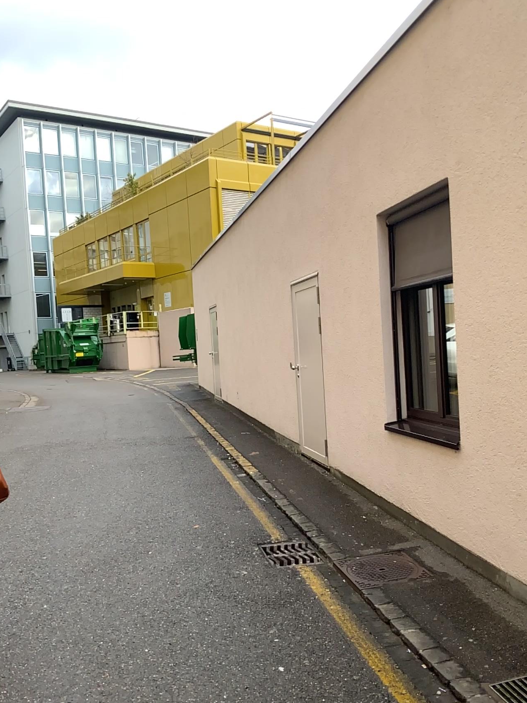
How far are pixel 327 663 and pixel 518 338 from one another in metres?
1.93

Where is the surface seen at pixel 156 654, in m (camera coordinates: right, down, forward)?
(-0.53, 1.51, 3.26)

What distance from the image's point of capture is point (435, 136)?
14.1 feet

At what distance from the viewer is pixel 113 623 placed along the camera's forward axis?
3.61m

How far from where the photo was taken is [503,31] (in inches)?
138

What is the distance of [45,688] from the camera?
298 cm

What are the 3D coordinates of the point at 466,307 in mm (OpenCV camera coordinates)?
(1243, -270, 4043)

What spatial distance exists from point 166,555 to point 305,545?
1.03 metres

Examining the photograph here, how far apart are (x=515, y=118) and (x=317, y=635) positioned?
2887 millimetres

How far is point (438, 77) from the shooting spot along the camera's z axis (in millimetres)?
4224

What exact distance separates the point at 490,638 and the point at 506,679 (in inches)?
14.5

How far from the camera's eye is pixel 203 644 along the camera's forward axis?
336cm

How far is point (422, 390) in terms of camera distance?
489cm

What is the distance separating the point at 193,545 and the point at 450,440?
81.6 inches

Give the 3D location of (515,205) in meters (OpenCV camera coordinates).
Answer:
(1.33, -0.77, 3.47)

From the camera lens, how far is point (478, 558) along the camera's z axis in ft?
13.6

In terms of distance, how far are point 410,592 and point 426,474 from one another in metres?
1.04

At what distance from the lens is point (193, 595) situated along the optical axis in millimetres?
4020
